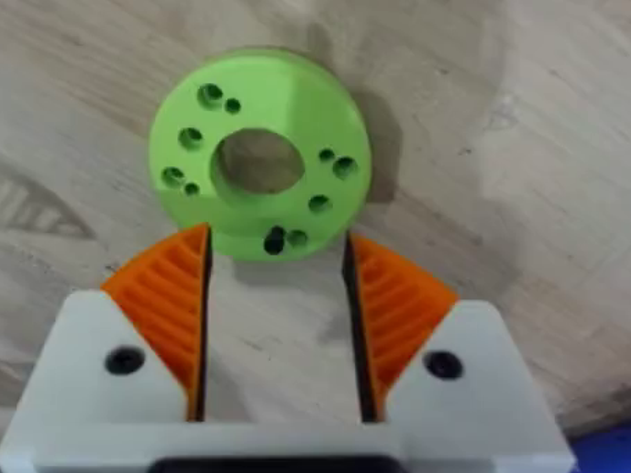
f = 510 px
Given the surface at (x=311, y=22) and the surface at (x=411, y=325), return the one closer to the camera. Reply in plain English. In this photo, of the surface at (x=311, y=22) and the surface at (x=411, y=325), the one closer to the camera is the surface at (x=411, y=325).
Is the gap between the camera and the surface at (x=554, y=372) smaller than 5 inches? Nope.
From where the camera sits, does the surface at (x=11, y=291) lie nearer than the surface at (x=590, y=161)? Nope.
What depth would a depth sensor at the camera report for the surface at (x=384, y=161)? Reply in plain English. The range from the camera to the surface at (x=384, y=161) is 8.5 inches.
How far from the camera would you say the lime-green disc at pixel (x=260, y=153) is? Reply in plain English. The camera sees the lime-green disc at pixel (x=260, y=153) at a depth of 8.4 inches.
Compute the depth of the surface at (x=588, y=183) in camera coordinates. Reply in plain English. The surface at (x=588, y=183) appears at a camera distance of 8.6 inches.
